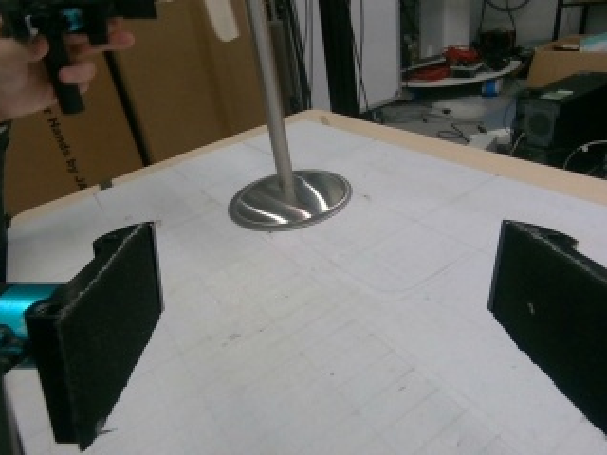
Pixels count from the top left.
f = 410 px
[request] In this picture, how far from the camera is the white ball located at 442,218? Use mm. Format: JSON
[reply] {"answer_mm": null}
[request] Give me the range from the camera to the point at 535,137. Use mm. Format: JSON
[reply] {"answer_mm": 1545}
